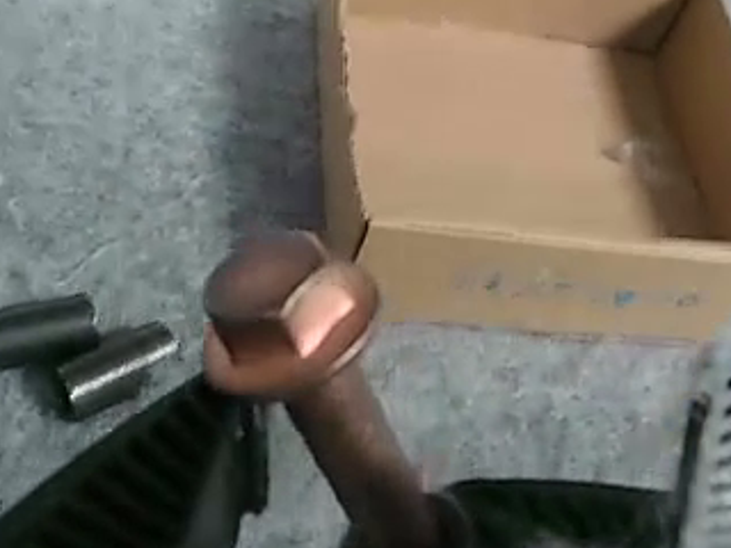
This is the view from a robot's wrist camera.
If you measured from the camera, how much farther would the point at (90, 92) be than the copper bolt seen at (288, 311)?
(A) 26 cm
(B) 49 cm
A
Is the gap between the camera and the dark sleeve seen at (412, 542) smaller than 22 cm?
(A) Yes
(B) No
A
So how far away from us is the point at (640, 508) in this picture?
(A) 26 cm
(B) 50 cm
(C) 93 cm
(D) 14 cm
D
Distance of the point at (718, 172) from the lens?
(A) 9 cm
(B) 39 cm
(C) 19 cm
B
